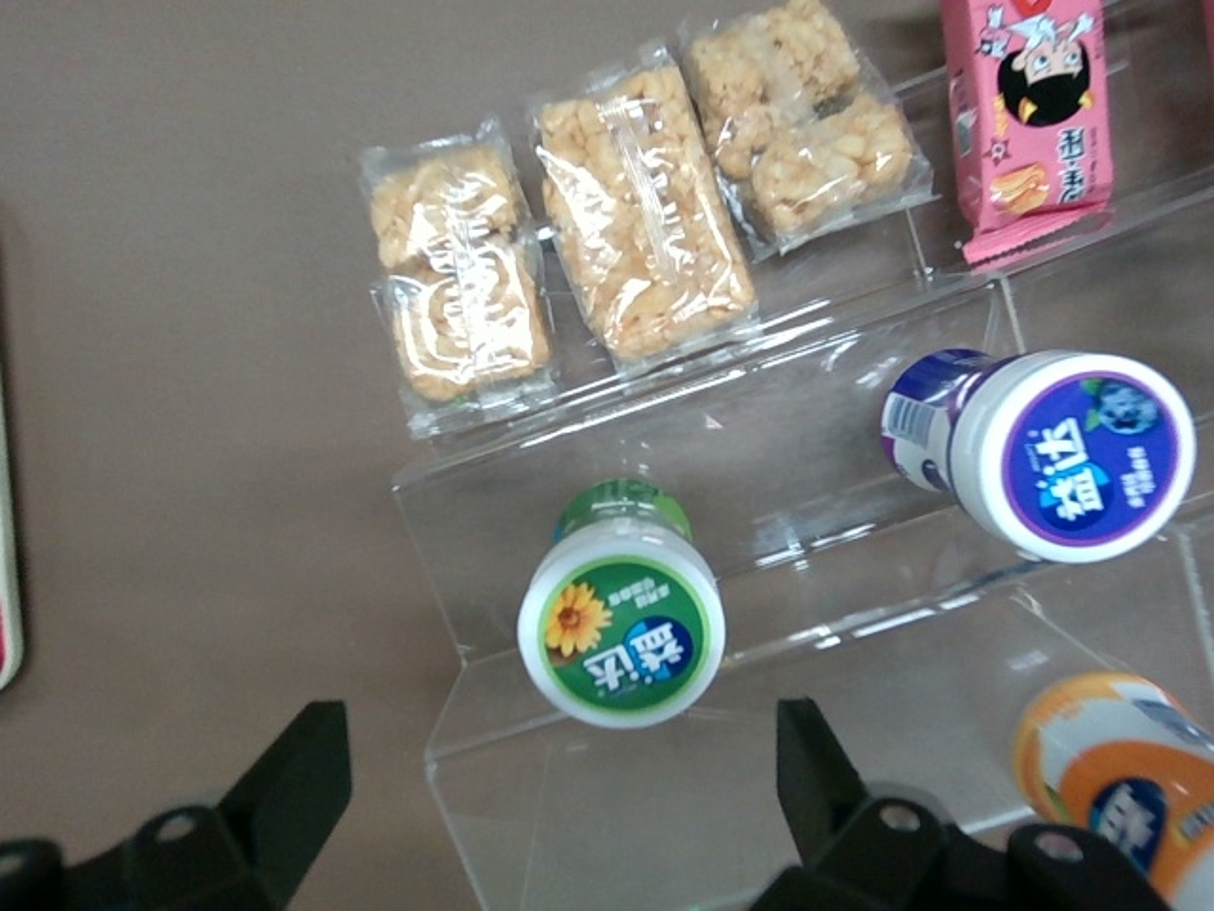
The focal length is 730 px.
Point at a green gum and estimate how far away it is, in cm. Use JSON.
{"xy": [621, 612], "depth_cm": 19.1}
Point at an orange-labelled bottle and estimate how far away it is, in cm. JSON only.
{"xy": [1118, 786], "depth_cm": 17.7}
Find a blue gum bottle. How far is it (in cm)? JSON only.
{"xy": [1042, 450], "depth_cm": 18.4}
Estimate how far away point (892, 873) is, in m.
0.085
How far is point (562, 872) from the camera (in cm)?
23.3
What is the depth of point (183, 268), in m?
0.349
